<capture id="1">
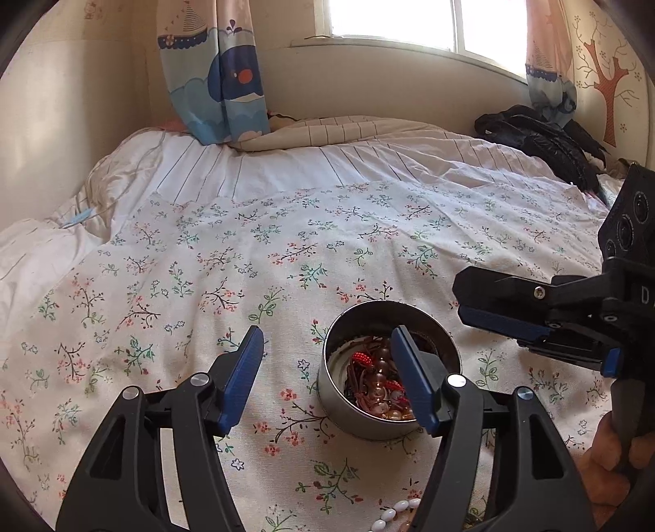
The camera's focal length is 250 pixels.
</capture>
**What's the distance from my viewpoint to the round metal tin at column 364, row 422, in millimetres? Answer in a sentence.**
In this image, the depth of the round metal tin at column 364, row 422 is roughly 127 mm.

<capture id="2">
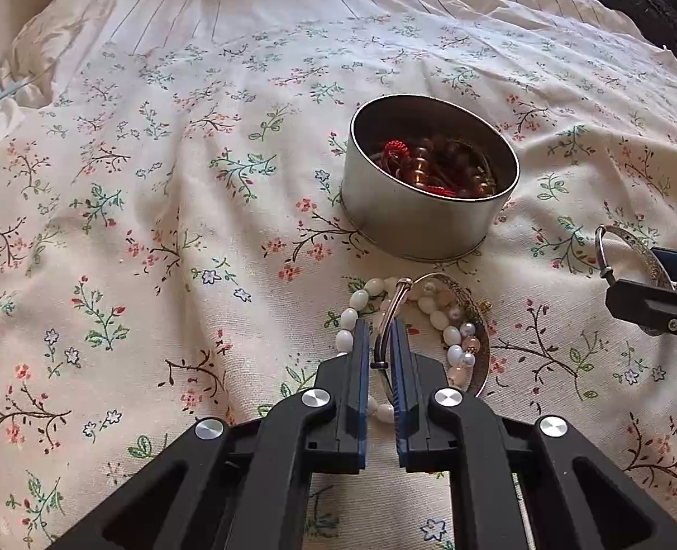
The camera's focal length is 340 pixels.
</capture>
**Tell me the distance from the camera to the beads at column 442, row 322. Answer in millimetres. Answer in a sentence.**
Looking through the camera, the beads at column 442, row 322 are about 160 mm away.

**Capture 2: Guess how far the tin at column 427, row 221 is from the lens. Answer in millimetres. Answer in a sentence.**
The distance between the camera and the tin at column 427, row 221 comes out to 161 mm.

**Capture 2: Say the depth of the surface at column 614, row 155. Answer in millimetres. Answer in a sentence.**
The distance from the camera to the surface at column 614, row 155 is 194 mm.

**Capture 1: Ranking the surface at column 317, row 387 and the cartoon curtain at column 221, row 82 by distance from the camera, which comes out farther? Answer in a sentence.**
Out of the surface at column 317, row 387 and the cartoon curtain at column 221, row 82, the one further from the camera is the cartoon curtain at column 221, row 82.

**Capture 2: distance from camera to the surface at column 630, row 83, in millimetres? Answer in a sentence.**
In camera coordinates, the surface at column 630, row 83 has a depth of 276 mm.

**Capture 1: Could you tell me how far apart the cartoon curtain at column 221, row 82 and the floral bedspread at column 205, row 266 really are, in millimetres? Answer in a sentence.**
A straight line from the cartoon curtain at column 221, row 82 to the floral bedspread at column 205, row 266 would be 710 mm long.

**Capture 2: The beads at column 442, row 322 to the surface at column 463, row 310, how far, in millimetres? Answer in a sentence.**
The 3D distance between the beads at column 442, row 322 and the surface at column 463, row 310 comes to 13 mm.

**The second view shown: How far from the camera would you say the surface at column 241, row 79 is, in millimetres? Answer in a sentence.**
Judging by eye, the surface at column 241, row 79 is 302 mm from the camera.

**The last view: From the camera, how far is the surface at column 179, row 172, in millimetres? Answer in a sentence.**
The z-distance from the camera to the surface at column 179, row 172 is 209 mm.

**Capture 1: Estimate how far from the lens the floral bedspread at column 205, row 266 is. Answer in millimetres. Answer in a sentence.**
The floral bedspread at column 205, row 266 lies at roughly 314 mm from the camera.

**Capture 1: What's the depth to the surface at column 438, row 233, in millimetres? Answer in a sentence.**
Measured from the camera, the surface at column 438, row 233 is 321 mm away.

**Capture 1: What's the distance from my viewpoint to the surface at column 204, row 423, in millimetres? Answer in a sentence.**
From where the picture was taken, the surface at column 204, row 423 is about 56 mm away.

